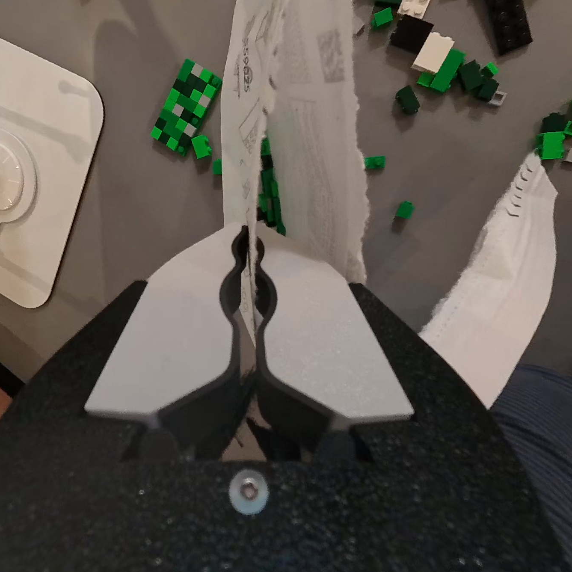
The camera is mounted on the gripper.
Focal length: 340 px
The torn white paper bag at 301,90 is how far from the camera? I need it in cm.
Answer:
9.3
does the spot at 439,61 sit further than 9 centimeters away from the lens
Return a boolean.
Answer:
true
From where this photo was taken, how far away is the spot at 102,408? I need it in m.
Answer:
0.063
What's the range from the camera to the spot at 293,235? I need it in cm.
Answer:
13.5
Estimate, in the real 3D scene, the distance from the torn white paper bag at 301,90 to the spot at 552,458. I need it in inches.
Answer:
9.9
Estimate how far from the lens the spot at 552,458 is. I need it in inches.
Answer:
9.0
